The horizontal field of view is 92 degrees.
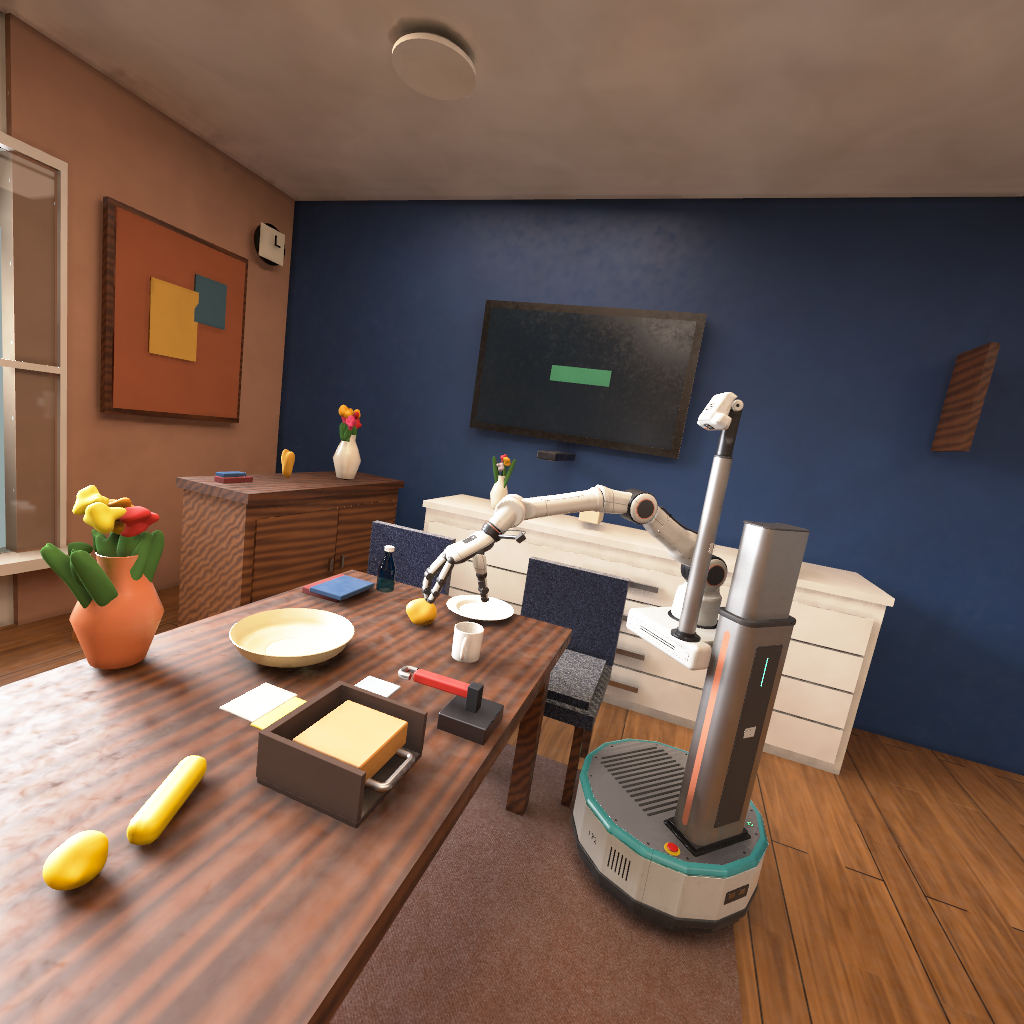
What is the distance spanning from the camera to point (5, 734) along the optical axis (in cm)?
93.3

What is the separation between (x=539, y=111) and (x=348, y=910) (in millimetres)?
3068

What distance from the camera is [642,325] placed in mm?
3098

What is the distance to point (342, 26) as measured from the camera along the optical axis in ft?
6.768

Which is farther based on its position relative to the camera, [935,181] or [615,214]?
[615,214]

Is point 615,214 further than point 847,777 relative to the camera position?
Yes

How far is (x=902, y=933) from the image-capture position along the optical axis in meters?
1.666

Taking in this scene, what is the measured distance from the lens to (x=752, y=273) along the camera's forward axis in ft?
9.665

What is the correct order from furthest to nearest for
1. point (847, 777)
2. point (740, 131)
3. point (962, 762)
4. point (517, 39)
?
point (962, 762) > point (847, 777) > point (740, 131) > point (517, 39)

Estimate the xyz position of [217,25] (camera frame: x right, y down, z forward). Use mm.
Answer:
(-1287, -2125, 2164)

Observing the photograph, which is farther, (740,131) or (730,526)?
(730,526)

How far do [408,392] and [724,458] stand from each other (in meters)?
2.856

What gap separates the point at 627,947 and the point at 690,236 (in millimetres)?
3447

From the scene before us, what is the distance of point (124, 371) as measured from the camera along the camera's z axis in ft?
9.602

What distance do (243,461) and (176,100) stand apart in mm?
2252

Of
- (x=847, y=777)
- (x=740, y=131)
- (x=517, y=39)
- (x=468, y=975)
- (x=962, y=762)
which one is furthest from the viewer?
(x=962, y=762)

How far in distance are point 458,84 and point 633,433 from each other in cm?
198.5

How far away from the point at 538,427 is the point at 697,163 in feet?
5.544

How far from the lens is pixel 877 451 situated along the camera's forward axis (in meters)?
2.830

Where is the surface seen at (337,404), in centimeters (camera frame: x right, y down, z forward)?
(-141.5, -87.2, 401.6)

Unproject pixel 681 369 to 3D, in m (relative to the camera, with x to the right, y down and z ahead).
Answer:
(1.043, -0.877, 3.049)

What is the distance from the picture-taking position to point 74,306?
2.718 meters

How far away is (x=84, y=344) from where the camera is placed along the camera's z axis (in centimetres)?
279.5
